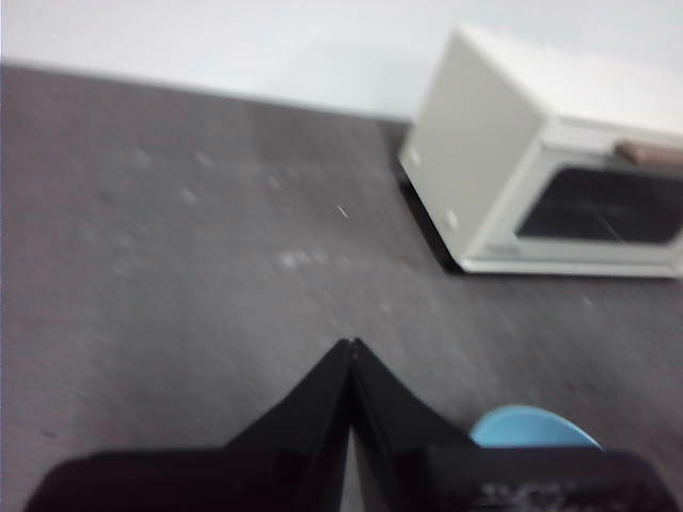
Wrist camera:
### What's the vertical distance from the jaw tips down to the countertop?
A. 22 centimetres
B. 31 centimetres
A

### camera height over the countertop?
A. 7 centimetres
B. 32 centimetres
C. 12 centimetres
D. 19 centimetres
B

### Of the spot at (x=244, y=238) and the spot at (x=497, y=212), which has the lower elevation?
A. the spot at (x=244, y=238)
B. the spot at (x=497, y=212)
A

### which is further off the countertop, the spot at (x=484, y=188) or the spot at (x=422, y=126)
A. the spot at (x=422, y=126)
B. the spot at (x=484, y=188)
B

